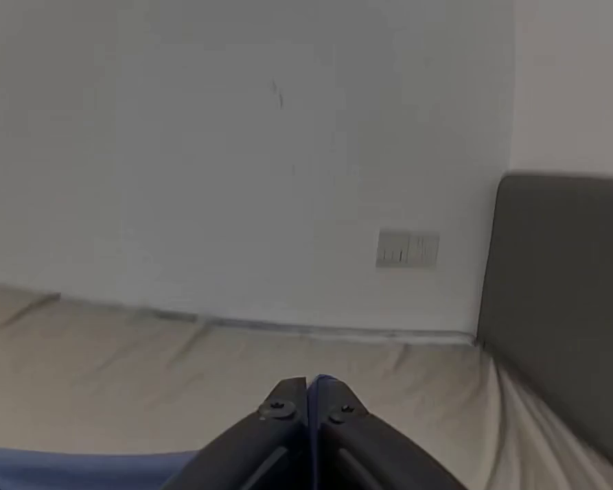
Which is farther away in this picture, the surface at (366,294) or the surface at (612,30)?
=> the surface at (366,294)
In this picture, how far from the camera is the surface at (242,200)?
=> 40.5 inches
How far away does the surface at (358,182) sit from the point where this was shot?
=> 40.5 inches
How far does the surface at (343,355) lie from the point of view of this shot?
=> 37.7 inches
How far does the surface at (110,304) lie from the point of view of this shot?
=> 42.4 inches
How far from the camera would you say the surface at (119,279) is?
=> 41.8 inches
